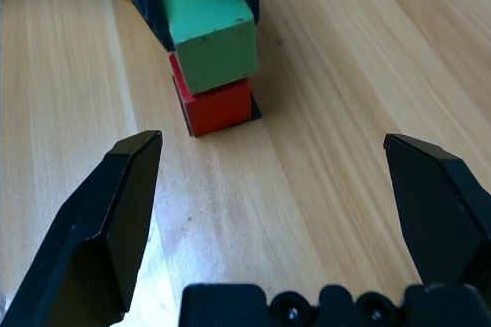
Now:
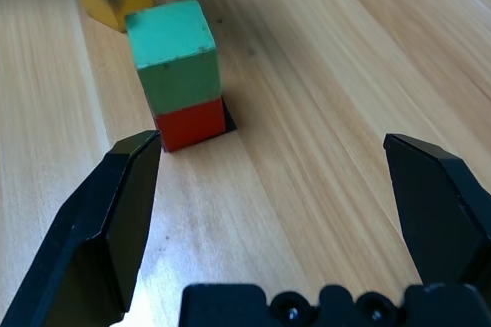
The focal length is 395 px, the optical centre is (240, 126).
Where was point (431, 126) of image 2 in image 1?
[456, 125]
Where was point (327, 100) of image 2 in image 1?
[353, 93]
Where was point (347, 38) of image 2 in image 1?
[376, 32]
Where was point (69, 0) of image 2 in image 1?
out of view
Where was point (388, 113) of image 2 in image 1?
[413, 109]
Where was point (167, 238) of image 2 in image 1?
[189, 219]
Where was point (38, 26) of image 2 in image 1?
[70, 5]
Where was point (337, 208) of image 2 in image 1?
[357, 200]
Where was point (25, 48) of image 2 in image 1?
[57, 27]
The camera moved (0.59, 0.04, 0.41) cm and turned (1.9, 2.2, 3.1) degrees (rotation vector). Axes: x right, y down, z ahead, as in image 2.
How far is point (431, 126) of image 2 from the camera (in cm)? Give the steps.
In image 1: (456, 125)
Lens distortion: small
With the camera's turn undone = (456, 125) rotated by (-1.9, -2.2, -3.1) degrees = (437, 127)
Shift in x = 437 - 431 = 6 px, too small to triangulate
Estimated depth ≈ 24.2 cm
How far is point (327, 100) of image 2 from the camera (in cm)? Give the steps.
In image 1: (353, 93)
Lens distortion: small
With the camera's turn undone = (353, 93) rotated by (-1.9, -2.2, -3.1) degrees = (335, 101)
Shift in x = 335 - 327 = 8 px, too small to triangulate
Estimated depth ≈ 25.9 cm
